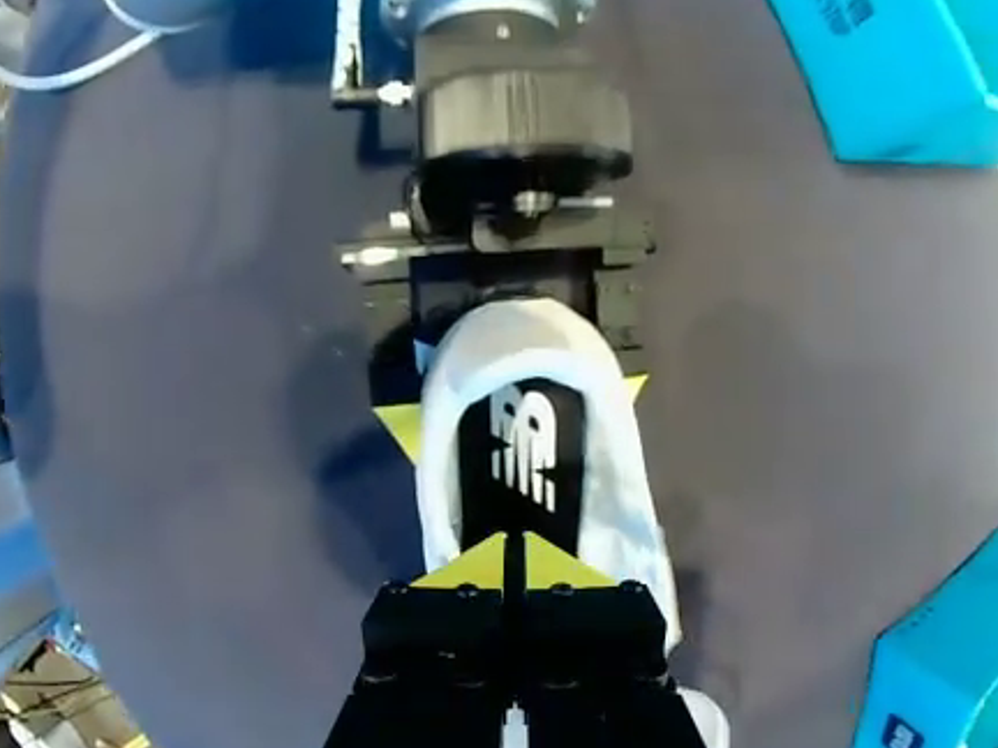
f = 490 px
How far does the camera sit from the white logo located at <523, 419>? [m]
0.213 m.
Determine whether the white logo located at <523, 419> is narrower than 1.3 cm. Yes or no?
No.
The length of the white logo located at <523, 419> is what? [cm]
4.6 cm.
